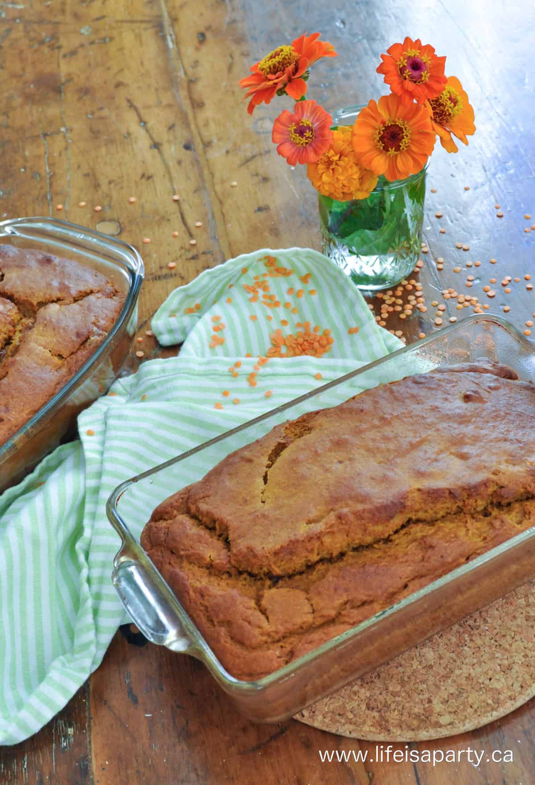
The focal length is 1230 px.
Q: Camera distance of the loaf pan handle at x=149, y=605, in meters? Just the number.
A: 0.665
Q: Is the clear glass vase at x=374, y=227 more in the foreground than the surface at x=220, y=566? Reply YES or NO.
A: NO.
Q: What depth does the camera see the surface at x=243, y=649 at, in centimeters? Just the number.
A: 64.2
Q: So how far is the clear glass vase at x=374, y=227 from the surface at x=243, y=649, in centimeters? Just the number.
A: 33.2
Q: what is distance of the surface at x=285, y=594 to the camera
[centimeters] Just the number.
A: 65.9
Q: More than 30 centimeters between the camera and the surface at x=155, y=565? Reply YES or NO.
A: YES.
